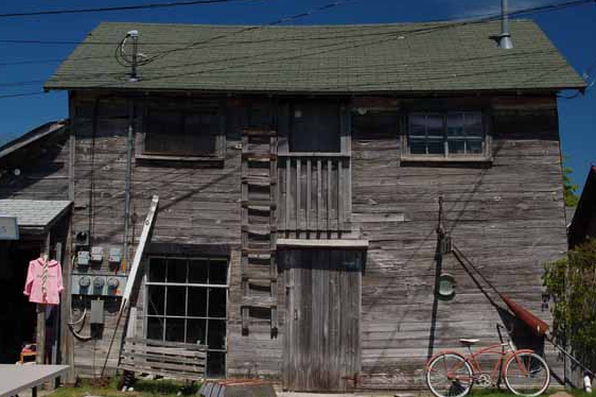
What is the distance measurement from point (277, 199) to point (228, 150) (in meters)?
1.28

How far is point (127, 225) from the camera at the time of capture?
12.4 metres

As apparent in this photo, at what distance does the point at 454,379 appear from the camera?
1155 cm

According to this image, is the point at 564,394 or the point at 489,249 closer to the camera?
the point at 564,394

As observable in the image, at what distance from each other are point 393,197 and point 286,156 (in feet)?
6.86

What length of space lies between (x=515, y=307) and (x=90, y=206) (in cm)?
778

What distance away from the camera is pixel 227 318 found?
12.3 meters

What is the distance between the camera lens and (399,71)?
43.4 feet

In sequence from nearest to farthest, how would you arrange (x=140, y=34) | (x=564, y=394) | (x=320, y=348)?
(x=564, y=394) < (x=320, y=348) < (x=140, y=34)

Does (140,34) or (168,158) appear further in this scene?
(140,34)

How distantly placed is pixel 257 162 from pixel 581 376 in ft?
22.4

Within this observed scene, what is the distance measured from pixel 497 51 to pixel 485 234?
4.03 meters

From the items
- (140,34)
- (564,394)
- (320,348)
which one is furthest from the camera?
(140,34)

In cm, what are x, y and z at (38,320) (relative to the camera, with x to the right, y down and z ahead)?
(-435, 204, 1150)

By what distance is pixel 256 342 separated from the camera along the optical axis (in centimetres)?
1221

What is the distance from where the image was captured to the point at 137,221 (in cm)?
1246

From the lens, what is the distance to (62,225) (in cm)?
1244

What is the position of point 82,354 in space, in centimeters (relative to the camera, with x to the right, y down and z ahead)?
(-386, 278, 1225)

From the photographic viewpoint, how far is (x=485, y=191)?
1250 cm

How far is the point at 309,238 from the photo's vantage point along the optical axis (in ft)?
40.7

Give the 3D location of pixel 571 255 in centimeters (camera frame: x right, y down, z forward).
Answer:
(475, 99, 1197)

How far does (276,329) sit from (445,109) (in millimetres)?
5061

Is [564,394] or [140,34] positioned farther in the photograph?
[140,34]
